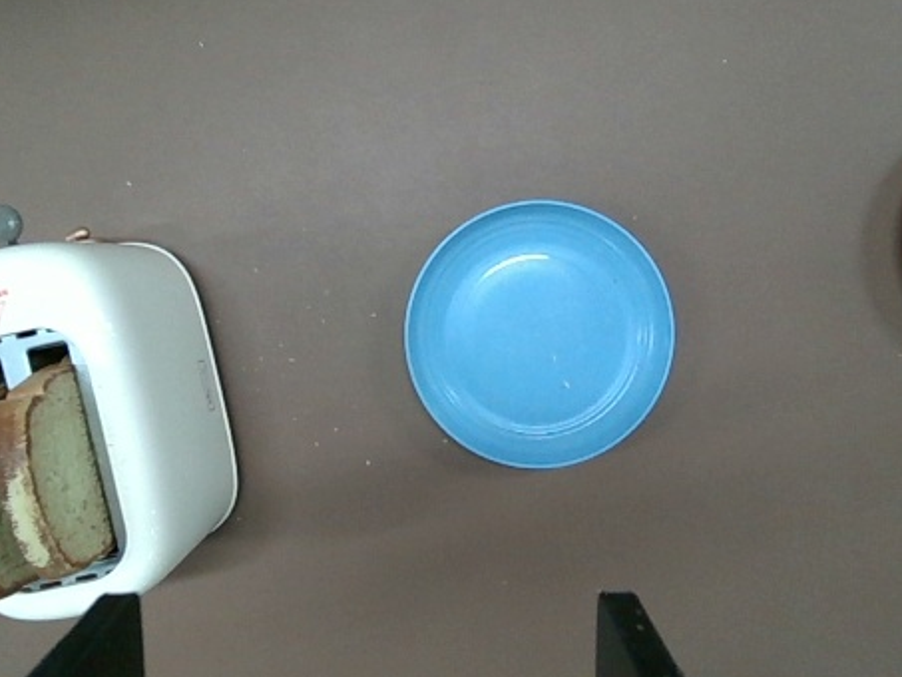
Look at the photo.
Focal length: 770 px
Side of the gripper the blue plate near <540, 335> is on (as seen in the image): right
Left/right direction to push the blue plate near <540, 335> to the white toaster: left.
